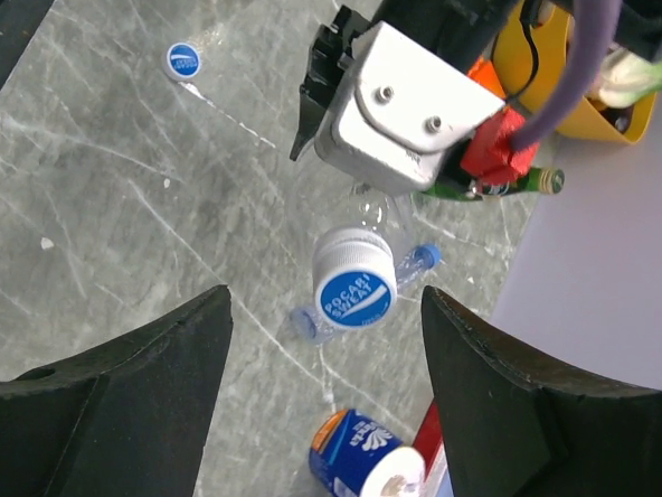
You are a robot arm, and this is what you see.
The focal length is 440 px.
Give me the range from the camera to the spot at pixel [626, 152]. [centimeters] 70.4
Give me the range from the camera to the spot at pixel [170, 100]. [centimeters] 38.9
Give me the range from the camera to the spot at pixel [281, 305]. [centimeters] 49.6
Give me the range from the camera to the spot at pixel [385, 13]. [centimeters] 20.7
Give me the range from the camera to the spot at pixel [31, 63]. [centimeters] 32.8
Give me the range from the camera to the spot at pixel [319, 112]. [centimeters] 22.9
